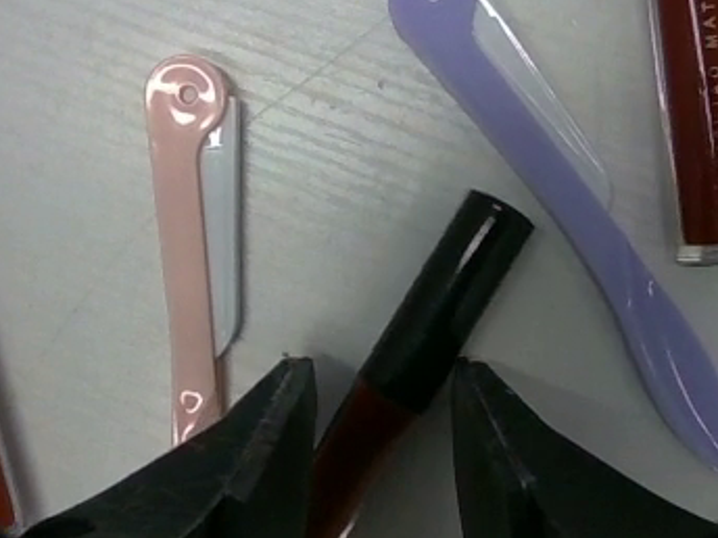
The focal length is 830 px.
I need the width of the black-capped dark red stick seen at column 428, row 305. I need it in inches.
0.5 in.

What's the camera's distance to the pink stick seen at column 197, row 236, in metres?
0.151 m.

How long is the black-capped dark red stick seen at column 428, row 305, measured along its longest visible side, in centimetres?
6.9 cm.

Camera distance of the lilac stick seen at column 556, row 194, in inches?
5.7 in.

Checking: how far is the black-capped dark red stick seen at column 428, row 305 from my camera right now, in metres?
0.143 m.

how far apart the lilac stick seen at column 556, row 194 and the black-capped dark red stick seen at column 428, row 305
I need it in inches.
1.2 in.

